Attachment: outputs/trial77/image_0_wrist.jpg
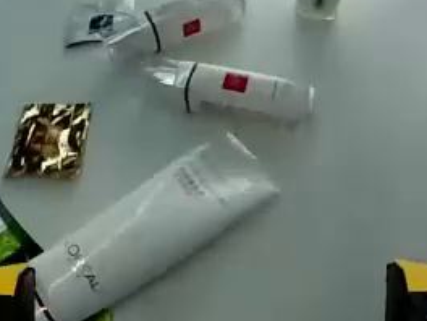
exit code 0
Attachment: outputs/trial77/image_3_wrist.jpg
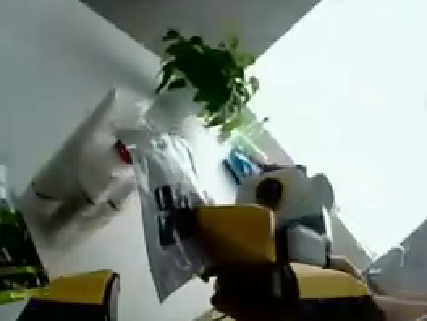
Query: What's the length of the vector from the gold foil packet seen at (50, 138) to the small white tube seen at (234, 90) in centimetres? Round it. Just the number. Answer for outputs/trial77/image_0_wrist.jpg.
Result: 14
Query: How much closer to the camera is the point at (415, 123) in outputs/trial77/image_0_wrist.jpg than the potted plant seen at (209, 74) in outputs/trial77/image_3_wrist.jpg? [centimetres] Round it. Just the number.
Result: 83
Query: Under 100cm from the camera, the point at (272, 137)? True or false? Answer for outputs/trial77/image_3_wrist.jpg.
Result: false
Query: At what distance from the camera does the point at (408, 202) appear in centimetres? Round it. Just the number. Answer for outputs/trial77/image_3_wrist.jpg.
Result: 212
